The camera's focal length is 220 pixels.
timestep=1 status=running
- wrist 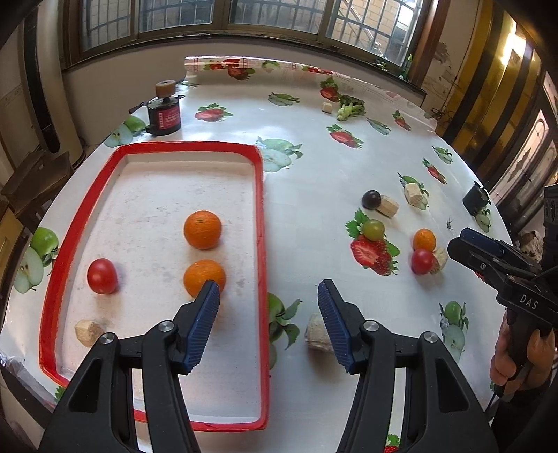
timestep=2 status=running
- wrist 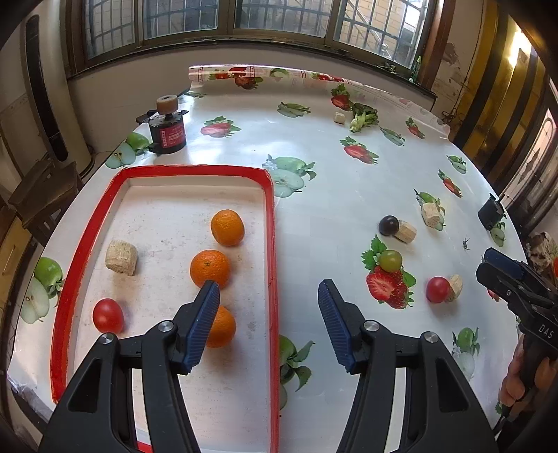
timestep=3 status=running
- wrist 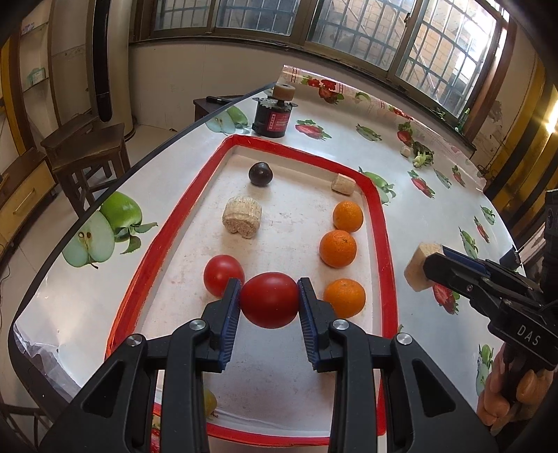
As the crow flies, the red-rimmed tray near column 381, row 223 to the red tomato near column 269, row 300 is 18.2 centimetres.
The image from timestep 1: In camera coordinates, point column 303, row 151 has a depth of 32.6 centimetres.
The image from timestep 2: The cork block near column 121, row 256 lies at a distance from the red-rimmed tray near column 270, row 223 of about 14.8 centimetres.
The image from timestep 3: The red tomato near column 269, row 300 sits 10.2 centimetres from the camera.
